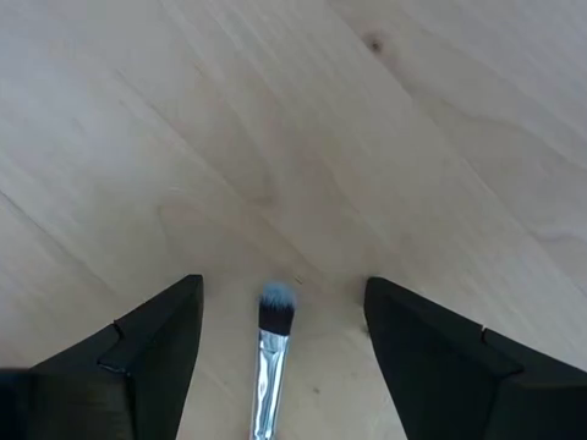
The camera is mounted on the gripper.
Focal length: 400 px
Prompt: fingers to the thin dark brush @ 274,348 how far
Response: about 1.5 centimeters

